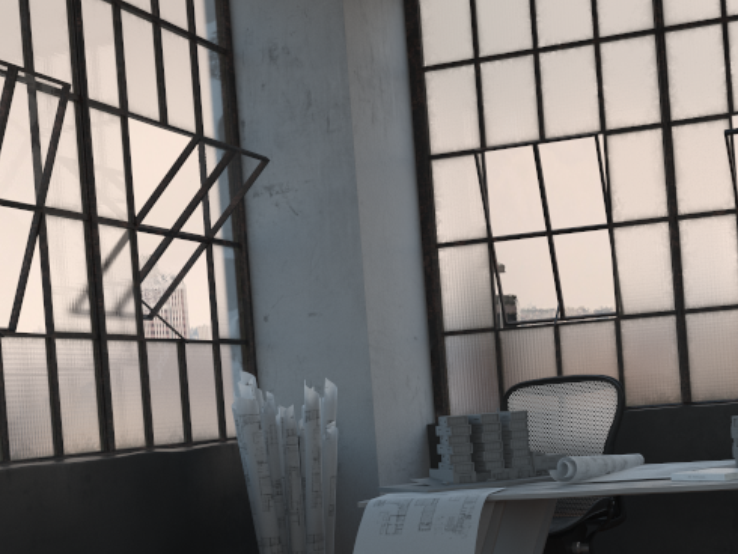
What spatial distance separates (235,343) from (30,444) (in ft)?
5.22

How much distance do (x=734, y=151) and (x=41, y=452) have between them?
3.34 meters

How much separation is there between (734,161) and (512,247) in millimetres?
1183

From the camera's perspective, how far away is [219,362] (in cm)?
595

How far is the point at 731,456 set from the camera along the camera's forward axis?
239 inches

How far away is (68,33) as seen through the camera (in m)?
5.19

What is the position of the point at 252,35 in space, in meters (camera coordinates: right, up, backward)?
(-0.54, 1.11, -6.35)

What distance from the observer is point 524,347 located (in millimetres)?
6640

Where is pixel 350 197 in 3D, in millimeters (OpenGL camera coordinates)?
(-83, 353, -6118)

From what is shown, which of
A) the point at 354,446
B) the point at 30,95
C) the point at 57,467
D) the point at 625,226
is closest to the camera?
the point at 57,467

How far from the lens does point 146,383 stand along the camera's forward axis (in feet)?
17.6

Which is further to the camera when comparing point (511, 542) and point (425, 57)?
point (425, 57)

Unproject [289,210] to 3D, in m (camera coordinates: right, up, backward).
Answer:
(-0.36, 0.30, -6.23)

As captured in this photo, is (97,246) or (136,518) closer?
(136,518)

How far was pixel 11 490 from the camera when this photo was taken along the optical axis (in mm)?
4095

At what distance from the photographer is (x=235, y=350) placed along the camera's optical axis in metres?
6.14

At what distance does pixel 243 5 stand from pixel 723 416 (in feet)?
9.62

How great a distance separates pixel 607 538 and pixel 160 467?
240cm

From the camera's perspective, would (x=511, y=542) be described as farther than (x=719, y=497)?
No

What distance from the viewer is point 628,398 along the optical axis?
6.42 m

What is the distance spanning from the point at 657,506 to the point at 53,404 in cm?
291

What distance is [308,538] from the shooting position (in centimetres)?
507

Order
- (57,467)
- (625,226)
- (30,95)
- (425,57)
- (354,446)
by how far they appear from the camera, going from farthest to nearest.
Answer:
(425,57), (625,226), (354,446), (30,95), (57,467)
